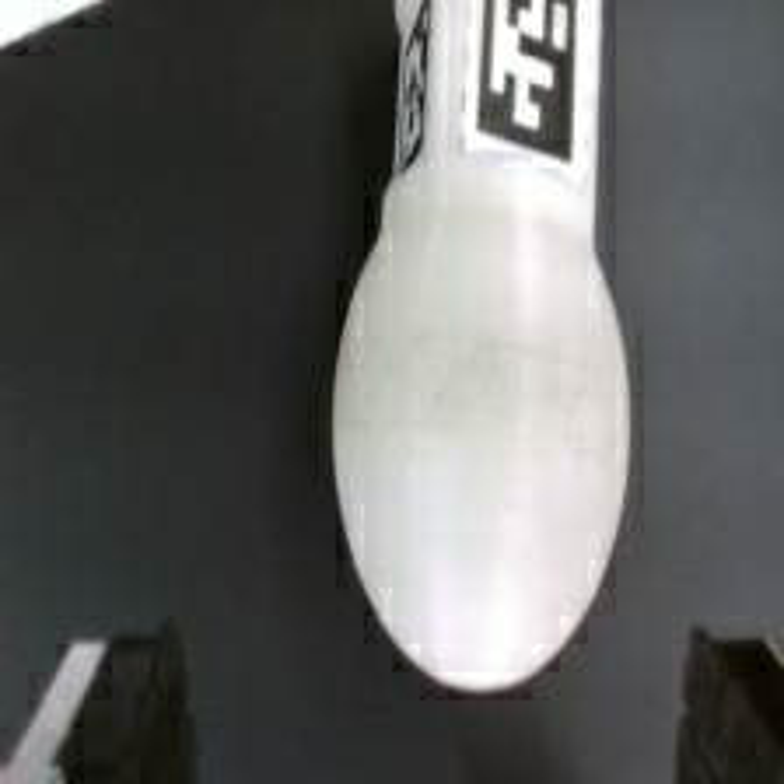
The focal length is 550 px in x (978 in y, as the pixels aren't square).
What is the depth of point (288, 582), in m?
0.15
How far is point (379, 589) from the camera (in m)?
0.11
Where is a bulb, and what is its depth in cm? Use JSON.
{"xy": [481, 414], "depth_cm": 9.1}
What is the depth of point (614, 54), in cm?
15.0
